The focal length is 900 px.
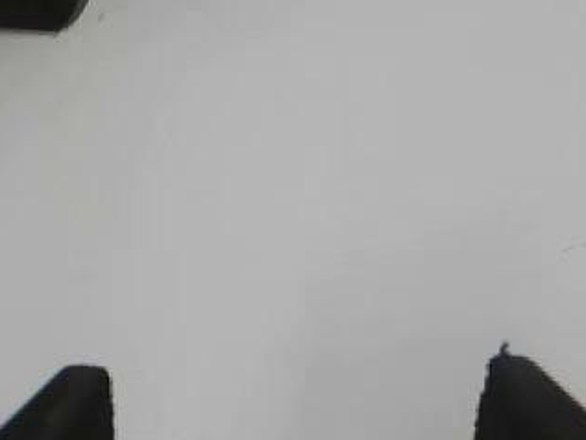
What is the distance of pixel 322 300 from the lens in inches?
10.91

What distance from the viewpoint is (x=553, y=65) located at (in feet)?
1.069

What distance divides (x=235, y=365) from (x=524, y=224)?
10.3cm

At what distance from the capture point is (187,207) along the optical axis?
29.6 cm

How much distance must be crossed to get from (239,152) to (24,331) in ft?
0.296

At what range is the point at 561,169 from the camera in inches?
11.89

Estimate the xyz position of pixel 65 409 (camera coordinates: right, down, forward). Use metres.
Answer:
(-0.025, 0.021, 0.102)

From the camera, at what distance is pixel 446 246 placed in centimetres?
28.6

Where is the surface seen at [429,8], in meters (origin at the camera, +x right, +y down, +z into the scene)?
(0.051, -0.079, 0.341)

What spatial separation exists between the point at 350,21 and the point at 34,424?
0.263m

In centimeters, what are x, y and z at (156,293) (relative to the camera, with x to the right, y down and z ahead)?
(-4.2, 2.3, 28.0)

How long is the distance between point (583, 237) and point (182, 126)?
0.138 meters

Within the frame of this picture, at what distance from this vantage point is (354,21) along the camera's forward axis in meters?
0.338

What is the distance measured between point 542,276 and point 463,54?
9.3 cm

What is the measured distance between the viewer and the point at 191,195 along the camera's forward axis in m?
0.299

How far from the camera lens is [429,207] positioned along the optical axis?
0.964ft

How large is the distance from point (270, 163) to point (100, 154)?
5.8 centimetres

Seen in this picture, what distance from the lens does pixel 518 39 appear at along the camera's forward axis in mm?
332
